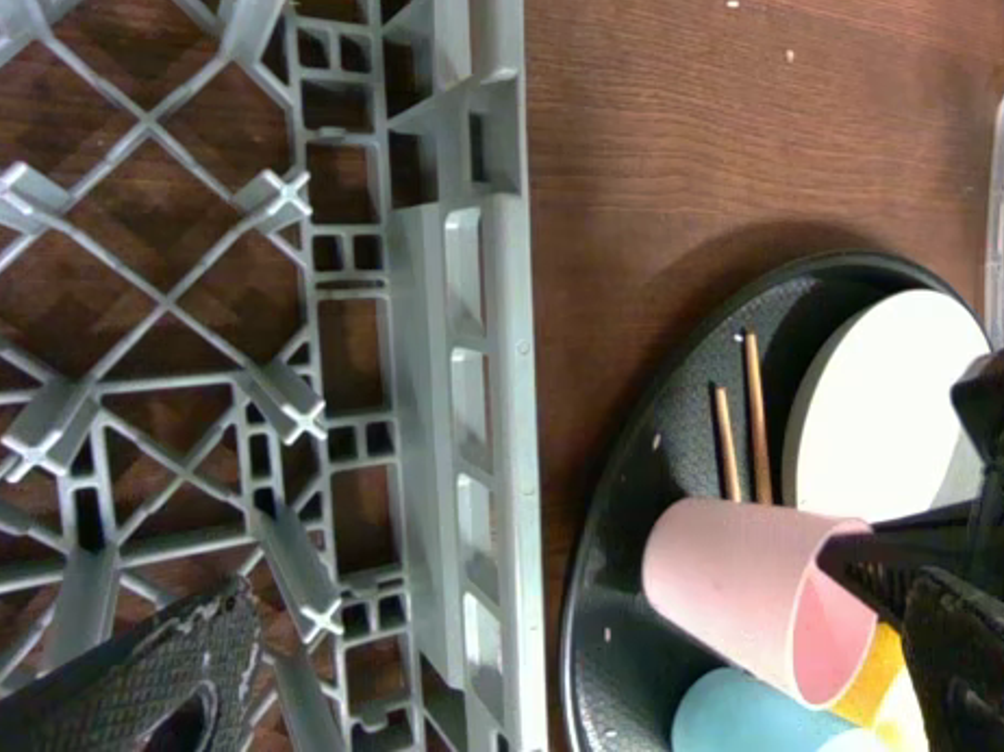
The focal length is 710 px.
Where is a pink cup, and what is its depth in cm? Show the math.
Location: (737, 587)
Edge pixels: (746, 667), (774, 507)
Size in the image = √((774 - 746)² + (667 - 507)²) = 162 px
True size ≈ 6.7 cm
Depth = focal length · true size / size in the image = 710 · 6.7 / 162 = 29.4 cm
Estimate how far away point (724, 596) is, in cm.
29.3
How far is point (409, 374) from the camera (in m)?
0.24
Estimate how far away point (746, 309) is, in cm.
36.1
